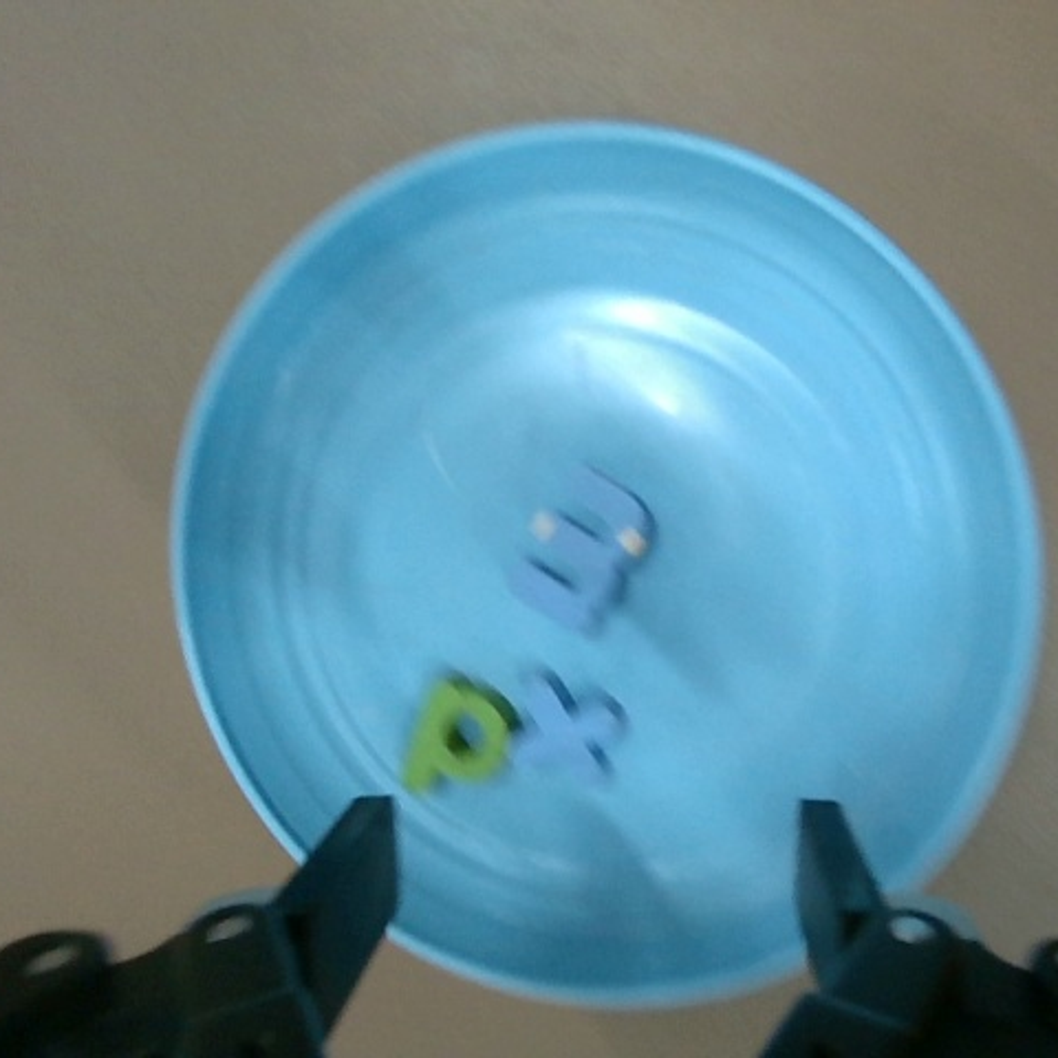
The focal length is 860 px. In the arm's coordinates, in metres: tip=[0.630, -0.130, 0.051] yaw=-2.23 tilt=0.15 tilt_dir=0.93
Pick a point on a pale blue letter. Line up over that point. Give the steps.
Pale blue letter: pixel (583, 543)
Where the gripper would land: (638, 768)
Error right in the picture ≈ -0.013 m
Error up in the picture ≈ 0.057 m
Picture right, in the arm's axes = (cos(yaw), sin(yaw)) = (cos(-2.23), sin(-2.23)) = (-0.612, -0.790)
Picture up, in the arm's axes = (-sin(yaw), cos(yaw)) = (0.790, -0.612)
Move = error right × picture right + error up × picture up = -0.013 × (-0.612, -0.790) + 0.057 × (0.790, -0.612) = (0.053, -0.025) m
New position = tip + move = (0.630, -0.130) + (0.053, -0.025) = (0.683, -0.155) m
Distance to move = √(0.053² + (-0.025)²) = 0.059 m
Lined up before the move (within 0.02 m)? 0.059 ≥ 0.02, so no
